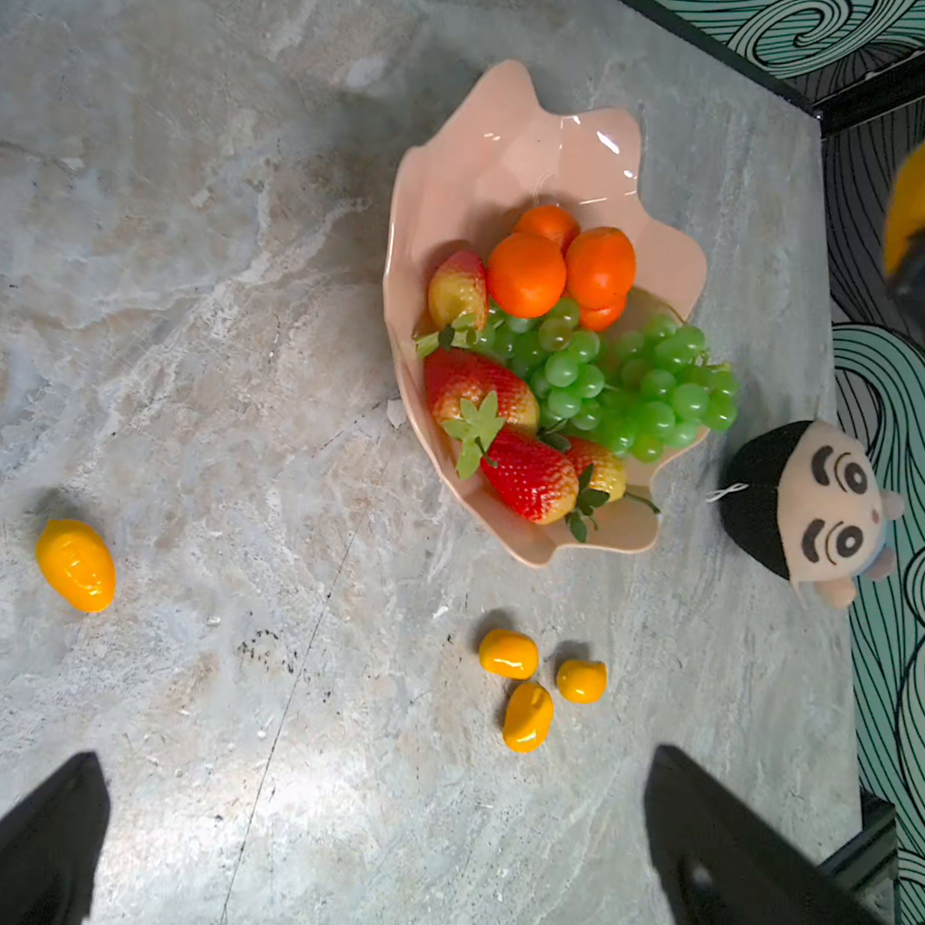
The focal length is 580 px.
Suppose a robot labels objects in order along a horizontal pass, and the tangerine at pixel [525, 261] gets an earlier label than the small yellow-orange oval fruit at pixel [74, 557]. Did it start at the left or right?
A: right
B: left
A
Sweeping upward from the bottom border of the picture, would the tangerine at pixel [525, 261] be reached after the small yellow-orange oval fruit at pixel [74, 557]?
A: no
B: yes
B
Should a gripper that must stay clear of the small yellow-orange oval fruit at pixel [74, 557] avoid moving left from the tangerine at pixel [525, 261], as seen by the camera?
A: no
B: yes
B
